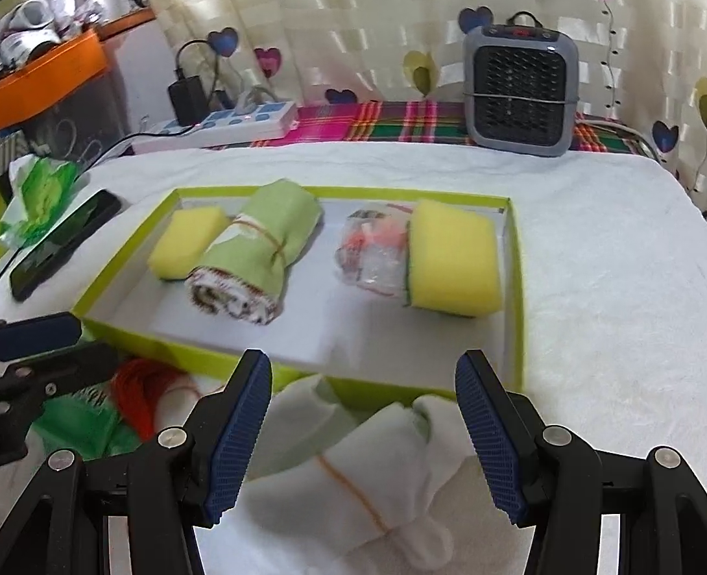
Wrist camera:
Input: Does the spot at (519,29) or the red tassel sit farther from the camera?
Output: The spot at (519,29), it's more distant.
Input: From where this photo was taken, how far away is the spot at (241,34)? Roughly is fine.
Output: About 453mm.
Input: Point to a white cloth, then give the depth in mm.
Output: (362,465), 139mm
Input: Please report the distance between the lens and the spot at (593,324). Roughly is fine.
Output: Maybe 211mm.
